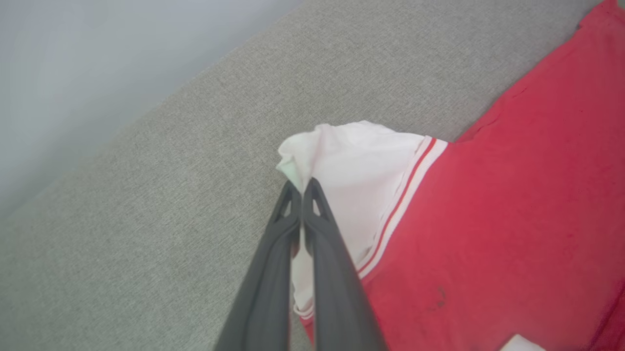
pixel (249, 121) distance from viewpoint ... 9.1 inches.
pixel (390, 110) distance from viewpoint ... 8.8 inches.
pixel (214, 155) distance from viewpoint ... 8.8 inches.
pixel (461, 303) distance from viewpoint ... 6.9 inches.
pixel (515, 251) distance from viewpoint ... 7.3 inches.
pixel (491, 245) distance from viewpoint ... 7.4 inches.
